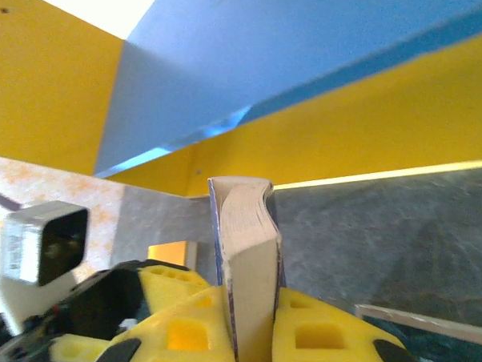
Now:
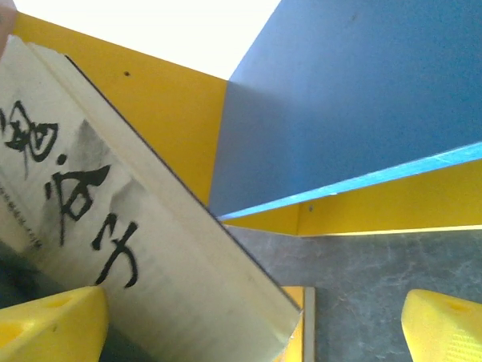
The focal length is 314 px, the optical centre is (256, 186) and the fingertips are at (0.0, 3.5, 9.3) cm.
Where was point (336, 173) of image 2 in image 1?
[199, 123]
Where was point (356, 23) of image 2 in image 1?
[224, 5]
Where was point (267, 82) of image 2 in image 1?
[157, 46]
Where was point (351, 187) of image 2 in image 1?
[207, 134]
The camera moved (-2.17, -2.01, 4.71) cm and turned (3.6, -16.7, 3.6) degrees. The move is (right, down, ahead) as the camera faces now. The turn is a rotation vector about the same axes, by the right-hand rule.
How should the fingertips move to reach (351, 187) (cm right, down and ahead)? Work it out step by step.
Match in image 1: (207, 134)
Lens distortion: small
Corrected for the turn = (207, 134) rotated by (-3.6, 16.7, -3.6) degrees = (297, 155)
Parallax in x = 297 - 351 = -54 px
Pixels from centre = 297 - 256 = 41 px
Depth = (focal length * move right - pixels from centre * move ahead) / parallax = (314 * (-2.17) - 41 * 4.71) / (-54) = (-681.38 - 193.11) / (-54) = -874.49 / (-54) = 16.2 cm
Right of the camera = (x - centre x) * depth / focal length = (351 - 256) * 16.2 / 314 = 4.9 cm
Down from the camera = (y - centre y) * depth / focal length = (187 - 186) * 16.2 / 314 = 0.1 cm
Offset = (right, down, depth) - fingertips = (4.9, 0.1, 16.2) - (0.0, 3.5, 9.3) = (4.9, -3.4, 6.9) cm
Would the fingertips close on that exact spot? no
